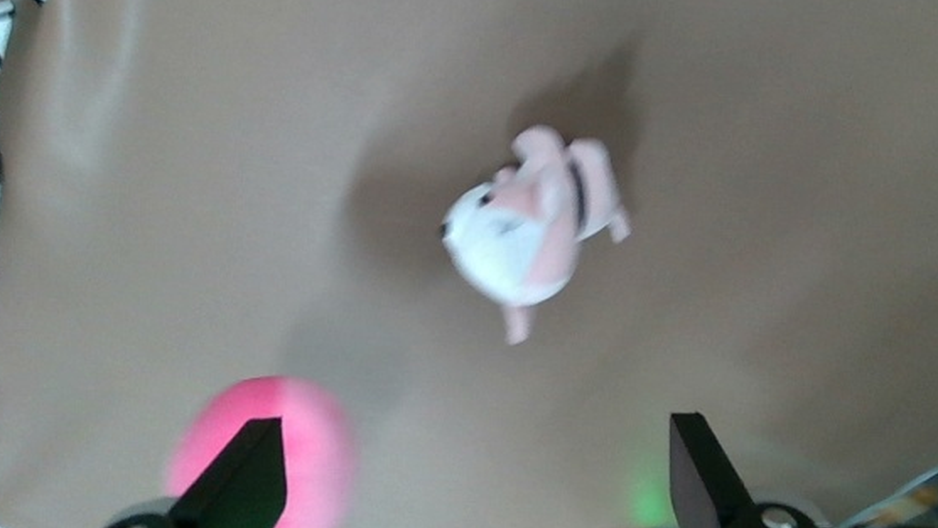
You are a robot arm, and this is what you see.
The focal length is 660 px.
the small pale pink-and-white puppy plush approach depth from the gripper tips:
0.354 meters.
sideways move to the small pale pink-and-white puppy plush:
Right: 0.009 meters.
